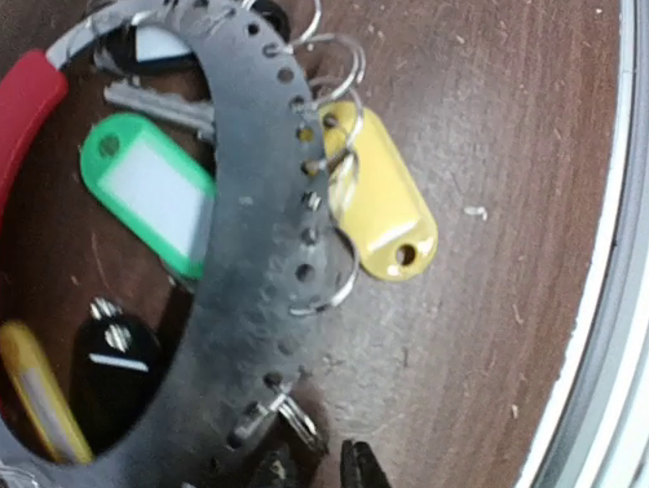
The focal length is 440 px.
**Question:** If someone crossed the yellow tag seen at (29, 370) over to the gripper's opposite side, would it move left or right as seen by the camera? Return JSON.
**Answer:** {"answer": "right"}

**Question:** Someone directly behind the camera, looking where it looks, wants to face the yellow tag seen at (29, 370). Should they turn right or left? Return JSON.
**Answer:** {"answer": "left"}

